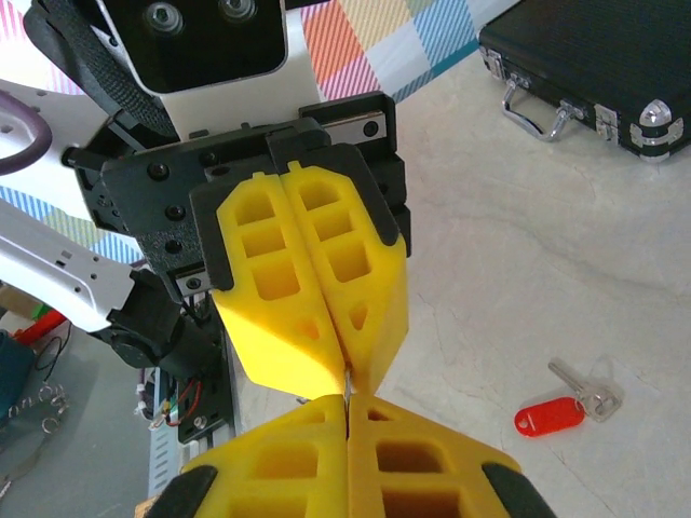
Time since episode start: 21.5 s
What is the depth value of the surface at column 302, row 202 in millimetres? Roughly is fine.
116

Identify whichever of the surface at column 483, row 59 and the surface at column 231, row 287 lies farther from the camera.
surface at column 483, row 59

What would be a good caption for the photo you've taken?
A robot's yellow gripper fingers meet above a pale marbled surface, with a tagged key and a black case nearby.

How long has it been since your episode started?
It has been 21.5 seconds since the episode started.

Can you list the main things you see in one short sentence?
I can see yellow gripper fingers, a black and white robot arm, a key with a red tag, a black case with silver fittings, and a colourful checked cloth.

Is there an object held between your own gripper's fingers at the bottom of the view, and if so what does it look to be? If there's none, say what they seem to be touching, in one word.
Gripper

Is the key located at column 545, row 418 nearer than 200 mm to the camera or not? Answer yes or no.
No.

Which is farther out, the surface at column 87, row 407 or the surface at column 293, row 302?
surface at column 87, row 407

